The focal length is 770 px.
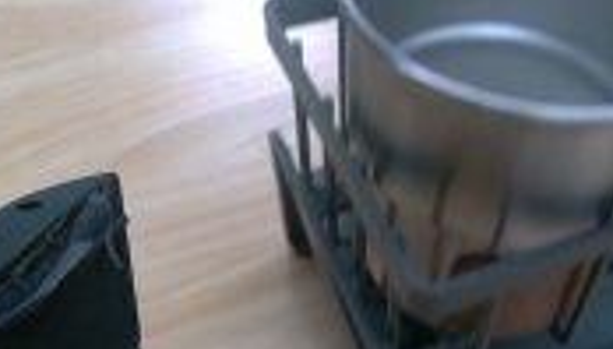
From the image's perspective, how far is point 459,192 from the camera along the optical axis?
0.466 feet

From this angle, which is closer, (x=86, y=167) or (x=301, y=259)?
(x=301, y=259)

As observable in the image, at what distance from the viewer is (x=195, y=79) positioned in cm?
32.2

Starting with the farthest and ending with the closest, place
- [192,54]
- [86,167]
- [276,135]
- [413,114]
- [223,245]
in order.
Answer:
[192,54]
[86,167]
[223,245]
[276,135]
[413,114]

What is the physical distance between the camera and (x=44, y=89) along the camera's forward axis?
1.058 feet

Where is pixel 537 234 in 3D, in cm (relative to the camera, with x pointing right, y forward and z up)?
(4.5, 14.5, -1.2)

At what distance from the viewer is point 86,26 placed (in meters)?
0.35

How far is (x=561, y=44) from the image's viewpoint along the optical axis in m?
0.19

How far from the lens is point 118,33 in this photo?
0.34 meters

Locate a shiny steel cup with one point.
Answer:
[533,86]

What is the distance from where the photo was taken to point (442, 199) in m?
0.15

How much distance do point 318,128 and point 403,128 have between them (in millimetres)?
30

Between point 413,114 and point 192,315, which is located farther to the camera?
point 192,315

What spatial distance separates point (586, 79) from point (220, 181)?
0.481ft

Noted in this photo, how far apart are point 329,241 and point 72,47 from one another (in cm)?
17.8

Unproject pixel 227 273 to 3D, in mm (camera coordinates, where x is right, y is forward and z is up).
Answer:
(-25, 260, -33)

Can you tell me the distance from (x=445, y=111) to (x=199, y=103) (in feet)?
0.64

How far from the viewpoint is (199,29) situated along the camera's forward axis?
0.34 metres
